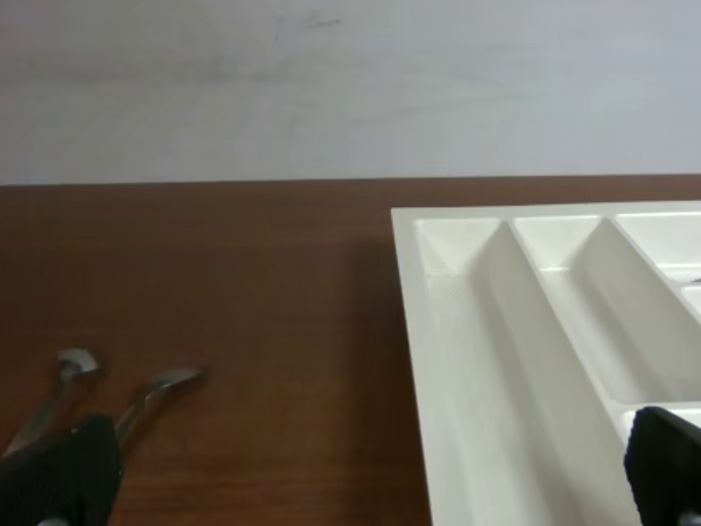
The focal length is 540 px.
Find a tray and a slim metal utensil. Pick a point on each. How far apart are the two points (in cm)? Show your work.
Tray: at (635, 319), depth ≈ 37.8 cm
Slim metal utensil: at (80, 364), depth ≈ 35.3 cm
Gap in the image plane ≈ 37.9 cm
Depth gap = 37.8 − 35.3 = 2.5 cm
Straight-line distance = √(gap in the image plane² + depth gap²) = √(37.9² + 2.5²) = 38.0 cm
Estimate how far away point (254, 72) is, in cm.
56.4
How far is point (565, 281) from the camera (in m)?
0.444
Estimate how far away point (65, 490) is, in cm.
7.9
